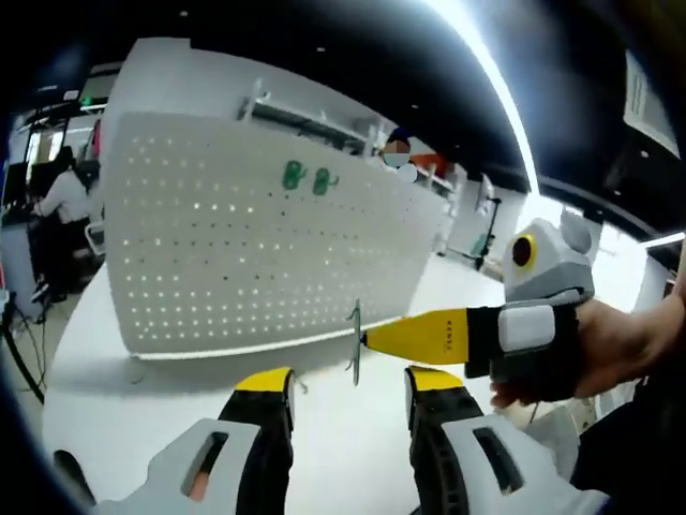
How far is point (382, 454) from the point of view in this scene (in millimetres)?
233

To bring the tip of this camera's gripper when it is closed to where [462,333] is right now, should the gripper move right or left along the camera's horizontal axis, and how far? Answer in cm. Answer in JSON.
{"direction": "right", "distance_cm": 5.4}

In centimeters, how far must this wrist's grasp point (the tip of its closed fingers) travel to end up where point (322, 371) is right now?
30.1

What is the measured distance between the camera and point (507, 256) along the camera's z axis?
0.155 metres

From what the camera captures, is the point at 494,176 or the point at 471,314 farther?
the point at 494,176

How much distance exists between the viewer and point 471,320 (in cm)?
9.0

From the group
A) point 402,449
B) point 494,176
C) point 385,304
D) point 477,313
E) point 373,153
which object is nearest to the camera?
point 477,313

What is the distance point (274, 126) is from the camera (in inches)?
86.35

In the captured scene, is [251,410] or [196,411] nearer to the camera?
[251,410]

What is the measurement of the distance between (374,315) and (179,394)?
1.547ft

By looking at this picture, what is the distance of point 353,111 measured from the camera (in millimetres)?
2874

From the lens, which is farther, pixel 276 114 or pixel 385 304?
pixel 276 114

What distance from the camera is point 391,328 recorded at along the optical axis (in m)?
0.095

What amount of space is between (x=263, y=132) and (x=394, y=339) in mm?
295

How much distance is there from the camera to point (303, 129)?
8.065 feet

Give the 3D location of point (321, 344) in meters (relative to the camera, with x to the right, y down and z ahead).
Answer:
(-0.054, 0.174, 0.458)

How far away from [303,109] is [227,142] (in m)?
2.912

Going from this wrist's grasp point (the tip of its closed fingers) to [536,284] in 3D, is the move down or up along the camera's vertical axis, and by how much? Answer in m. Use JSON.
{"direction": "up", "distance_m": 0.035}

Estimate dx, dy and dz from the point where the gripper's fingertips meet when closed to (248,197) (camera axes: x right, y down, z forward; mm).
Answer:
(-132, -138, 158)

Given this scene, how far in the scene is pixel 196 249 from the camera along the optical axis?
262 mm

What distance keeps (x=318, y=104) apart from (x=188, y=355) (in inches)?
125.96

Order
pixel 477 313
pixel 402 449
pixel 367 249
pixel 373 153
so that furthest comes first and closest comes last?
pixel 373 153, pixel 367 249, pixel 402 449, pixel 477 313

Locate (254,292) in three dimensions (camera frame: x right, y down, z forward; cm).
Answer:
(-14.8, 4.8, 34.3)

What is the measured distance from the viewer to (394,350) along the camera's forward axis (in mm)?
93

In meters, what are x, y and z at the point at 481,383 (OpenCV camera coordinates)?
(0.318, 0.284, 0.411)

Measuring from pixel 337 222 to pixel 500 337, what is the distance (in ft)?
1.095

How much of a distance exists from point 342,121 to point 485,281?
2.784 meters
